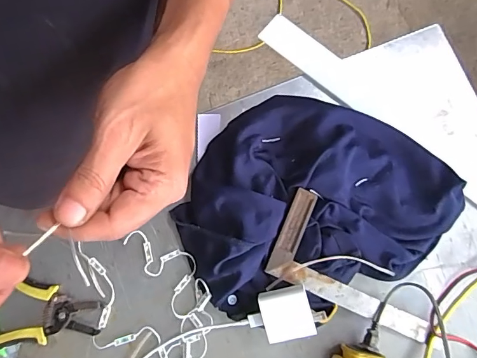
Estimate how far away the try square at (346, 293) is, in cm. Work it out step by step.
Edges: (272, 248), (429, 324)
Actual span ≈ 21.8 cm
Span in pixels = sqrt((429 - 272)^2 + (324 - 248)^2) = 174 px
Focal length ≈ 410 px
Distance = focal length * actual span / span in pixels = 410 * 21.8 / 174 = 51.4 cm
